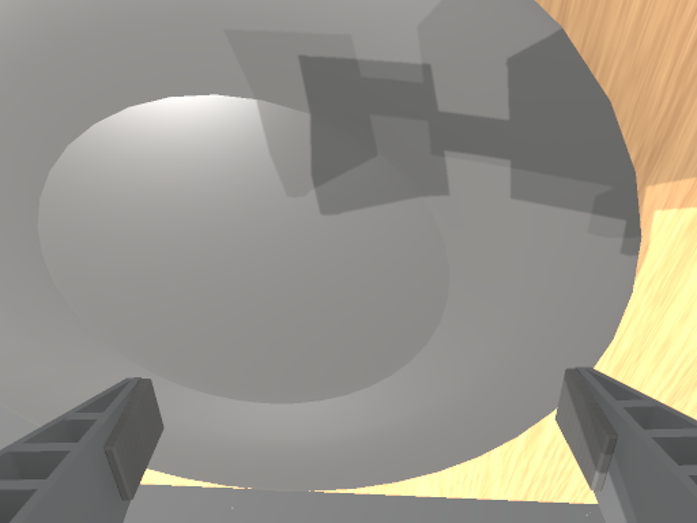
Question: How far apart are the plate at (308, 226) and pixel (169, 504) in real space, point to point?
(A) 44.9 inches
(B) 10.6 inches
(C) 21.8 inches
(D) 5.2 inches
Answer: B

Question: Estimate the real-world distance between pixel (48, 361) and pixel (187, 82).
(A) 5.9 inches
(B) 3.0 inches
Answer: A

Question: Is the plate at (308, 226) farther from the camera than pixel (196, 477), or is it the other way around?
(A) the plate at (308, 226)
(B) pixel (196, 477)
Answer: B

